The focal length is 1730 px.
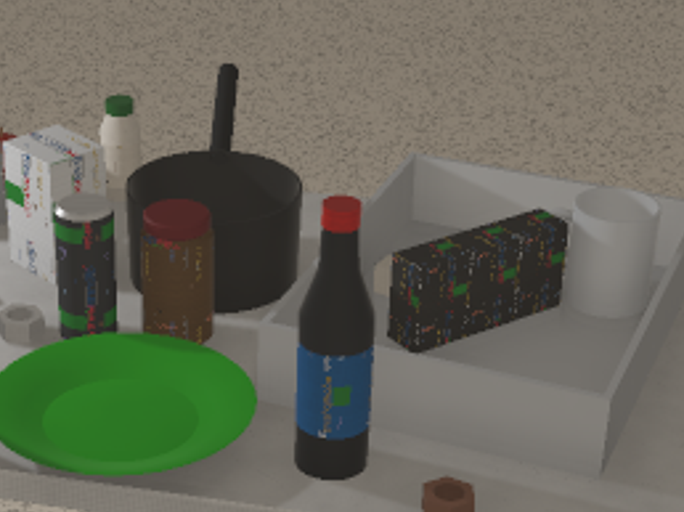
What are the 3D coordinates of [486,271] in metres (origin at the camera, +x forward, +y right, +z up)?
(1.583, 0.130, -0.015)

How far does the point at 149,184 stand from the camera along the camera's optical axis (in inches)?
67.44

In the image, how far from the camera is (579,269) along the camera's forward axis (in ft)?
5.387

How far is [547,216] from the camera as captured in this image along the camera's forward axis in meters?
1.637

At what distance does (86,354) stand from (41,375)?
5.0 cm

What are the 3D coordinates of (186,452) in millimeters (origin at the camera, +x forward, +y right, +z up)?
(1400, -126, -159)

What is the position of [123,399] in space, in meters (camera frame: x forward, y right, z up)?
(1.481, -0.188, -0.123)

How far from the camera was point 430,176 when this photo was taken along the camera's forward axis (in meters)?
1.796

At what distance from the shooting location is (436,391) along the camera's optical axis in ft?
4.683

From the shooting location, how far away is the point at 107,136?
181.8cm

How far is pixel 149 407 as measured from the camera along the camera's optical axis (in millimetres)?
1471

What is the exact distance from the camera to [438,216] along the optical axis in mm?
1811

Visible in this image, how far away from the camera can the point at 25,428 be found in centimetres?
142.3
